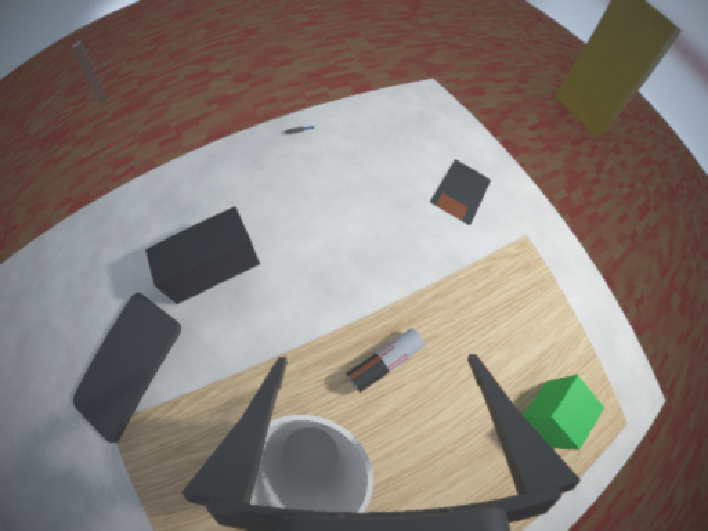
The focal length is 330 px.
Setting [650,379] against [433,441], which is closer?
[433,441]

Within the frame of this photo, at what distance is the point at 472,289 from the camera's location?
32.0cm

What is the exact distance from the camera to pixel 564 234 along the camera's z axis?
0.37 meters

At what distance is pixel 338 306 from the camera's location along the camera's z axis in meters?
0.30

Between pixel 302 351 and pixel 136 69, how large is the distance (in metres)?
2.56

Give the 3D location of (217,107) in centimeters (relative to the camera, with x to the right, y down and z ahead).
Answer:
(-74.3, -86.3, 155.0)

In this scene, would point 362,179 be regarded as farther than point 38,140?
No

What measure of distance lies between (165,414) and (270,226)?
213mm

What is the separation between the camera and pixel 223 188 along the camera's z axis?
344 millimetres

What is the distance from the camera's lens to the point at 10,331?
24.2 centimetres

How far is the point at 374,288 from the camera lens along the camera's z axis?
0.31 m

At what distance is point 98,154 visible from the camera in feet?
4.51

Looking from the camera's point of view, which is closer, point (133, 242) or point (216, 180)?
point (133, 242)

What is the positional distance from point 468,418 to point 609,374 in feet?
0.66

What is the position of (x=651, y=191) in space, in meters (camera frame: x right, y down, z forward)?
(2.230, -0.554, 1.708)

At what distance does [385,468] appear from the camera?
0.24 metres

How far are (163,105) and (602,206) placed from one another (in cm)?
263.8
